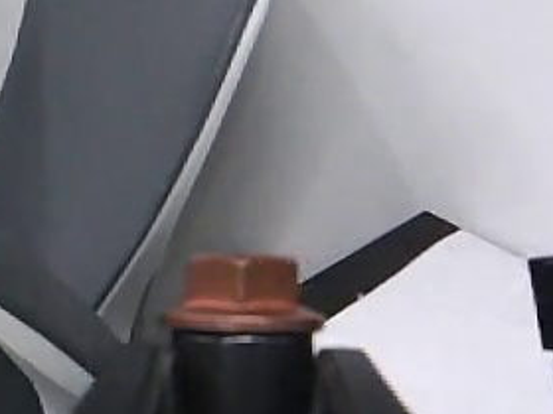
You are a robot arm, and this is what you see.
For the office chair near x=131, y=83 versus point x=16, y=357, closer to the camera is point x=16, y=357.
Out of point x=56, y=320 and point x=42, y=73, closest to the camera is point x=56, y=320.
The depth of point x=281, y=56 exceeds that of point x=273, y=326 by 783 mm.
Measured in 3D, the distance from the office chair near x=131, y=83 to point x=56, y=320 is 260 mm.
